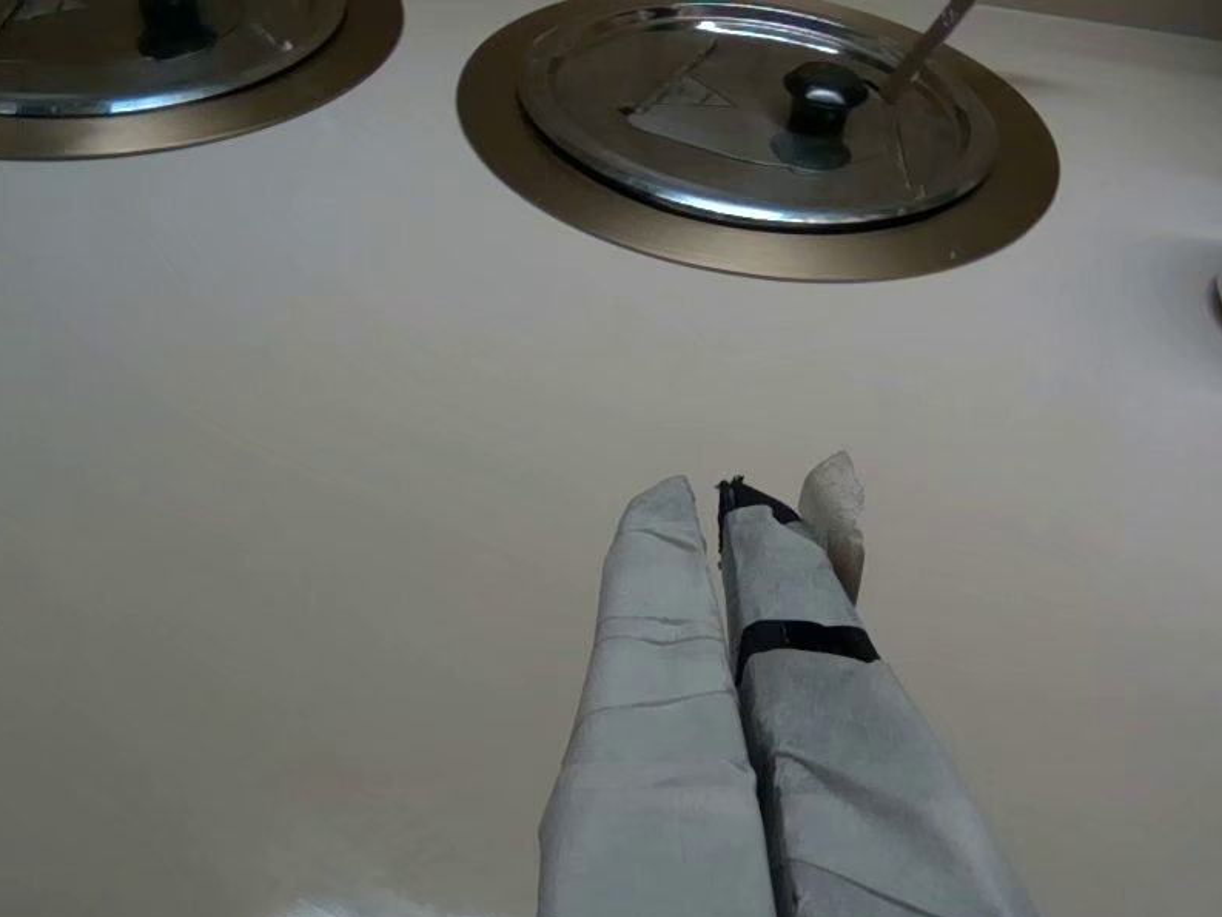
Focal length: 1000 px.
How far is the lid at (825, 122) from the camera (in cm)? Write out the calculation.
True size: about 23.1 cm
Edges: (521, 88), (996, 141)
Size in pixels = sqrt((996 - 521)^2 + (141 - 88)^2) = 478 px
Distance from the camera = focal length * true size / size in pixels = 1000 * 23.1 / 478 = 48.3 cm
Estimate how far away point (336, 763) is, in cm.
25.2
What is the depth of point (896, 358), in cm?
37.8
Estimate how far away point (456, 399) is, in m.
0.340
